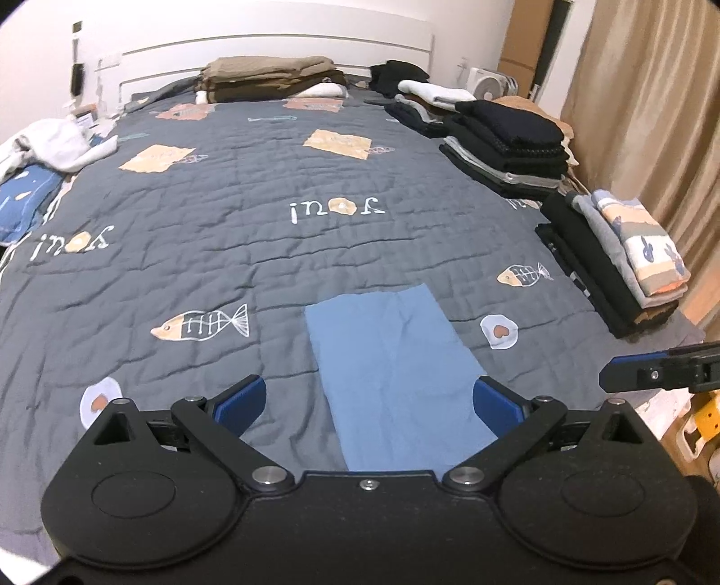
[request] Is point (541,108) nearer the camera than point (110,200) is? Yes or no?
[reply] No
[request] What is the Euclidean distance between point (308,213) and point (387,83)? I need it in cm.
[reply] 124.7
[request] Judging from the image, how far is point (433,438) from point (110,200)? I need it in cm.
[reply] 76.2
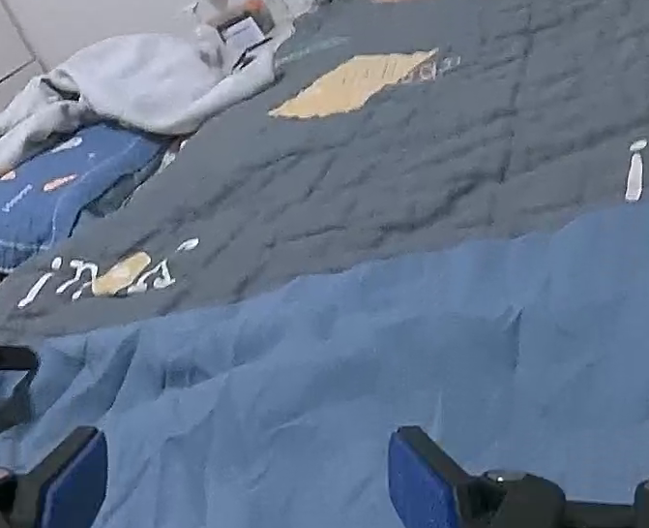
[request] Is point (126,354) nearer the camera than point (571,21) is? Yes or no?
[reply] Yes
[request] What is the Euclidean distance between point (546,470) and point (196,419)? I need it in cm.
[reply] 17.8
[request] Judging from the image, how far is point (571,21) from point (274,145)? I need it in cm.
[reply] 35.3
